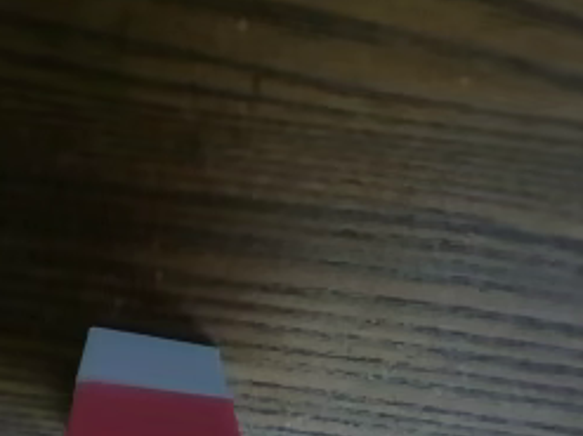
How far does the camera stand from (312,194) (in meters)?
0.148

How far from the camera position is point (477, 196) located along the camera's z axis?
15.4 cm

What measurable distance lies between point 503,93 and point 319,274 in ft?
0.154

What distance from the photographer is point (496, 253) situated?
0.156m

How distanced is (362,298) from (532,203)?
1.43 inches

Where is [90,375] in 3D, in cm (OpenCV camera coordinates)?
(-3.3, 2.6, 12.3)

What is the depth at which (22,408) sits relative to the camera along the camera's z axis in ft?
0.473

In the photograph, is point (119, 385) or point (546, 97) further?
point (546, 97)

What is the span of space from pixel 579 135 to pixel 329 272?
5.3 cm

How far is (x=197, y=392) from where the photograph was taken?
0.409ft

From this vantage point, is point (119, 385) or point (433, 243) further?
point (433, 243)

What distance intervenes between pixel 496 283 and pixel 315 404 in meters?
0.042

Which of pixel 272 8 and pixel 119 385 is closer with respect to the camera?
pixel 119 385

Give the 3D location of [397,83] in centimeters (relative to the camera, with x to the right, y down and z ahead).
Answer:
(1.8, -2.4, 14.8)

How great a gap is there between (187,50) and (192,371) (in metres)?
0.058

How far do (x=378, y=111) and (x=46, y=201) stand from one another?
0.064m

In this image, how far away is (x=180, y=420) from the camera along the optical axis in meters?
0.114

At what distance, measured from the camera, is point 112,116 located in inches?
5.47

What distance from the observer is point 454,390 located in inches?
6.28

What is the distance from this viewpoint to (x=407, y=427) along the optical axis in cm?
15.9

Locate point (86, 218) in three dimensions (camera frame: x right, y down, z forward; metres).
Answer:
(-0.039, 0.000, 0.141)
